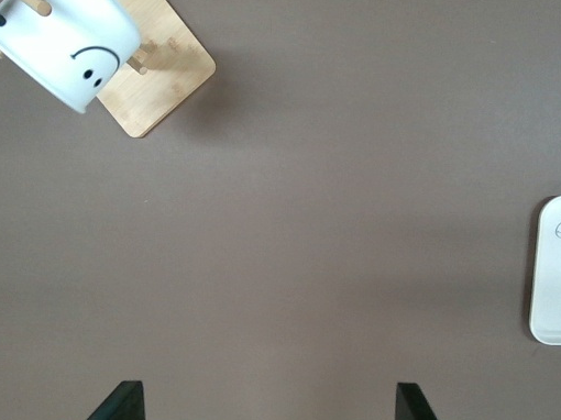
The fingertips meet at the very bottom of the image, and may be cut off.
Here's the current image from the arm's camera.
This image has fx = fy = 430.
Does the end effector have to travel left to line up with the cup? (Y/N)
Y.
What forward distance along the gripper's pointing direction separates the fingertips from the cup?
17.9 cm.
